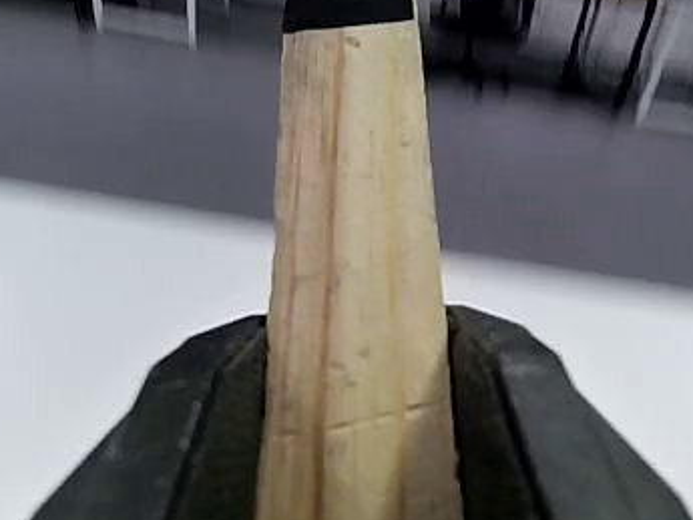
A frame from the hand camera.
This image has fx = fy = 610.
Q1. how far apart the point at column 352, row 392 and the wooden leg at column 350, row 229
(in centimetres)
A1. 2.8 cm

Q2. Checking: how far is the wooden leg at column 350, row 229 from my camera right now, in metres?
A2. 0.098 m

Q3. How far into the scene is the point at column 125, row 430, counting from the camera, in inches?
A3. 2.6 in

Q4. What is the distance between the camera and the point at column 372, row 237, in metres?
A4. 0.097 m

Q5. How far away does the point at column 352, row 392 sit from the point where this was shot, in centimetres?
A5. 8.1 cm

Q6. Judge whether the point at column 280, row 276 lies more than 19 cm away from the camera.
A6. no

